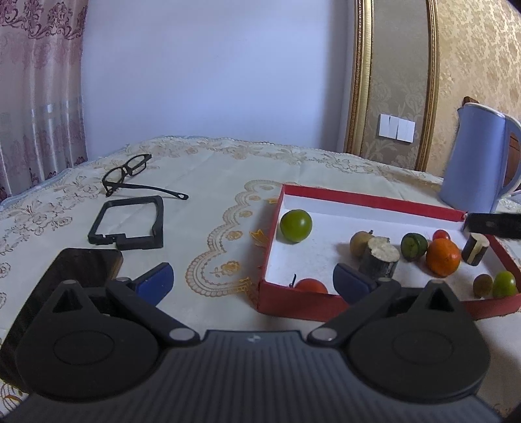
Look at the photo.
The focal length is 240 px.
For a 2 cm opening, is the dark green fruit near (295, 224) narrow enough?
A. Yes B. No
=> B
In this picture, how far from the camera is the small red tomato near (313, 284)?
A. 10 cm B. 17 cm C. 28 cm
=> B
